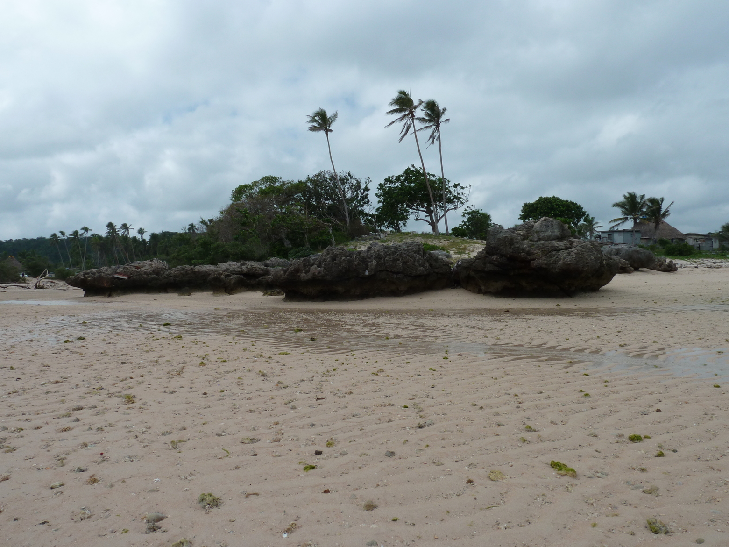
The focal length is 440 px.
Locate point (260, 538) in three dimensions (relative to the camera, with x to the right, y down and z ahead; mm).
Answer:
(-511, 1300, 2153)

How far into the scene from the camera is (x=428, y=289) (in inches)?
673

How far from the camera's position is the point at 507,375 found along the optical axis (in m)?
5.07

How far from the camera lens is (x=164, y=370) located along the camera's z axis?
555 cm

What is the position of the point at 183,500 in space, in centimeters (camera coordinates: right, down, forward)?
(-102, 128, 248)

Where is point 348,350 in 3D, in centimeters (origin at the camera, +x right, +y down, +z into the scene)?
(-25, 122, 692)

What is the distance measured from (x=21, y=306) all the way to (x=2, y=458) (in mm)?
16590

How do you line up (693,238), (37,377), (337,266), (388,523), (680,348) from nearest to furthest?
(388,523) → (37,377) → (680,348) → (337,266) → (693,238)

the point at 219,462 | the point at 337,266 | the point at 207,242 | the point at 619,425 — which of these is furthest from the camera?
the point at 207,242

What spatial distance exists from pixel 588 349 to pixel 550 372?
1776 millimetres

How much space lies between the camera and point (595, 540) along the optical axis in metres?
2.09

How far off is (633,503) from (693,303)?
11547 mm

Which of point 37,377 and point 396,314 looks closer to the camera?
point 37,377

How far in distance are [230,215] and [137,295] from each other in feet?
61.2

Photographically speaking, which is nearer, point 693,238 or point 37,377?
point 37,377

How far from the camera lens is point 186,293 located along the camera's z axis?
72.1 ft

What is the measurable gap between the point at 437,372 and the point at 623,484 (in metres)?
2.75

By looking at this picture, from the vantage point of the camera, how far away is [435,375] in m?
5.13

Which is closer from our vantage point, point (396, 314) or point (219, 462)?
point (219, 462)

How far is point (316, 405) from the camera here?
4065 millimetres

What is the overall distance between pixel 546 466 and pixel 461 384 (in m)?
1.89

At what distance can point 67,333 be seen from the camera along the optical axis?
29.4 ft

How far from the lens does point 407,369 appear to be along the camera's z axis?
215 inches
